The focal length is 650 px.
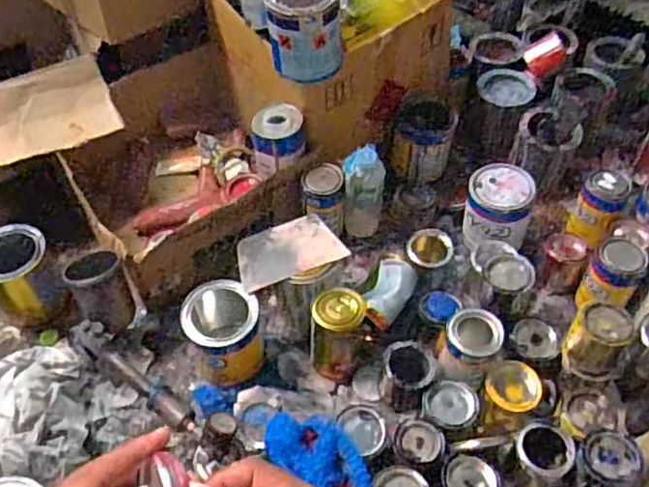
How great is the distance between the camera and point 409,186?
113.6cm

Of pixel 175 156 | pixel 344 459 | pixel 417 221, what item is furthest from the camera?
pixel 175 156

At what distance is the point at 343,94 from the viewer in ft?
3.378

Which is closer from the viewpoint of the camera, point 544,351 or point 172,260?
point 544,351

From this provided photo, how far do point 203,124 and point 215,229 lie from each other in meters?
0.344

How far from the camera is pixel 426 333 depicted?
3.088ft

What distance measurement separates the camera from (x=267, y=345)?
964 millimetres

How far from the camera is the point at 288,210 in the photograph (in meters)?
1.055

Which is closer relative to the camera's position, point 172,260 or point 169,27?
point 172,260

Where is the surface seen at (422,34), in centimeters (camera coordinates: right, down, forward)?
(16.4, -34.9, 108.3)

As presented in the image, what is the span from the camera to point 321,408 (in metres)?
0.897

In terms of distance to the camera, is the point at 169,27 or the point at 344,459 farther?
the point at 169,27

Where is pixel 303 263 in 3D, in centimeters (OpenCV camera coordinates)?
(-2.9, 2.8, 91.5)

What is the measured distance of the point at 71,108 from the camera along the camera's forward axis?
1.091 metres

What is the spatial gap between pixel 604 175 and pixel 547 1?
0.471m

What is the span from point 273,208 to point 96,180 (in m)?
0.367

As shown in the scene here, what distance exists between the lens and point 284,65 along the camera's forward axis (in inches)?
36.54

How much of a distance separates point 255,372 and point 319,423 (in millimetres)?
136

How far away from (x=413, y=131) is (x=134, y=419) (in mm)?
651

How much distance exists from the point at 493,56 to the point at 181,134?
63.3cm

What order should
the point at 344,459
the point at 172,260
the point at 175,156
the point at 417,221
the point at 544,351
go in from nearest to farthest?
1. the point at 344,459
2. the point at 544,351
3. the point at 172,260
4. the point at 417,221
5. the point at 175,156

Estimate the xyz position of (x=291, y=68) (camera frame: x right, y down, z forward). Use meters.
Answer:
(-0.047, -0.249, 0.922)

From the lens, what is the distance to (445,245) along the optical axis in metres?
1.034
